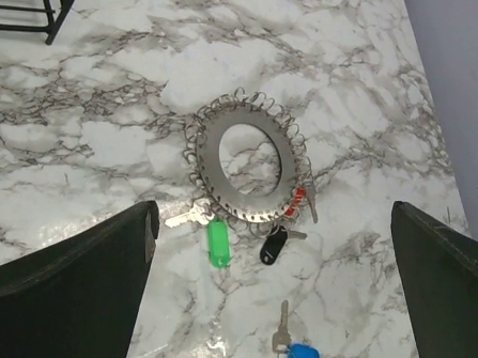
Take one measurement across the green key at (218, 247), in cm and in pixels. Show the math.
Physical size ≈ 4.7 cm
Edge pixels: (216, 219), (221, 267)
Size in pixels = √((221 - 216)² + (267 - 219)²) = 48 px
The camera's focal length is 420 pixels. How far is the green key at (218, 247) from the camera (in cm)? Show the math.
Distance = focal length · physical size / size in pixels = 420 · 4.7 / 48 = 41.1 cm
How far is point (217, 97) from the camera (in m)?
0.461
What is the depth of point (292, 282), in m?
0.467
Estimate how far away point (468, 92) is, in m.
0.842
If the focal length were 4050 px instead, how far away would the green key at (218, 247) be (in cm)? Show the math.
Distance = focal length · physical size / size in pixels = 4050 · 4.7 / 48 = 396.6 cm
